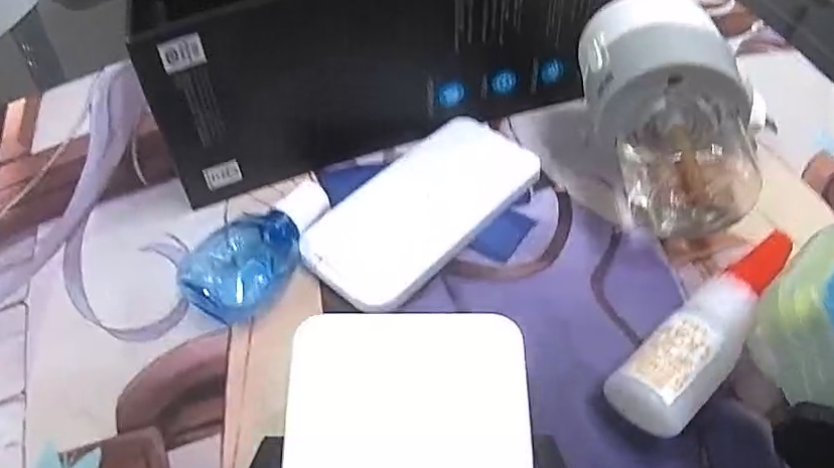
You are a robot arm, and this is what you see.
(1) If the camera were centred on the grey plug-in vaporizer and should pan to centre the blue bottle @ column 238, row 268, which pan direction would be an error, left or right?
Options: right | left
Solution: right
(2) Which way would you flick the grey plug-in vaporizer, left or right from the camera's view, to shrink its gap to the blue bottle @ column 238, row 268?
Options: left | right
Solution: left
(3) If someone looked at this image through the back of the sheet, on which side of the white charger plug would they see the glue bottle @ column 696, row 343, left or right?
Options: left | right
Solution: left
(4) With x increasing to the right across the image, is the x-coordinate of the glue bottle @ column 696, row 343 greater than that of the white charger plug?
Options: yes | no
Solution: yes
(5) If both were the same real size, which would look bigger in the photo: the blue bottle @ column 238, row 268 or the white charger plug?
Options: the white charger plug | the blue bottle
Solution: the white charger plug
